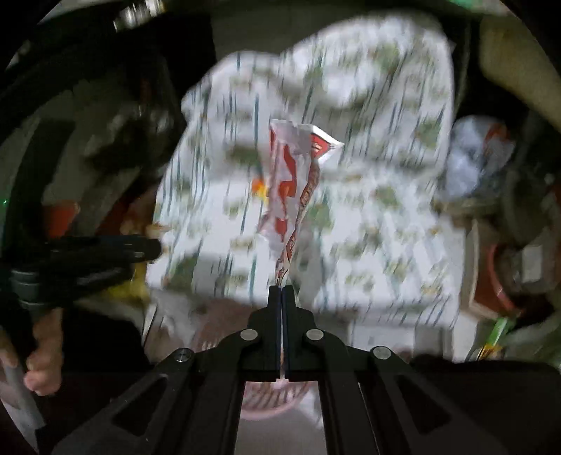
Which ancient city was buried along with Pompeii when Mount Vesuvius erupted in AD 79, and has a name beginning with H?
Herculaneum
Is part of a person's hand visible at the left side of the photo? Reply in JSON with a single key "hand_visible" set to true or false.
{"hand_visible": true}
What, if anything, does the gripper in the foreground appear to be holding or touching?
It appears to be holding a crumpled white-and-red wrapper at its tip.
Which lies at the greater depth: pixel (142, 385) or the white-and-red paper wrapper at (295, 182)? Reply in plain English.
The white-and-red paper wrapper at (295, 182), by depth.
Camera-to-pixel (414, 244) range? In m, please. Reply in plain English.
Estimated at 0.325 metres.
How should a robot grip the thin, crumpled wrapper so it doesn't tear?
Pinch it gently, with light force.
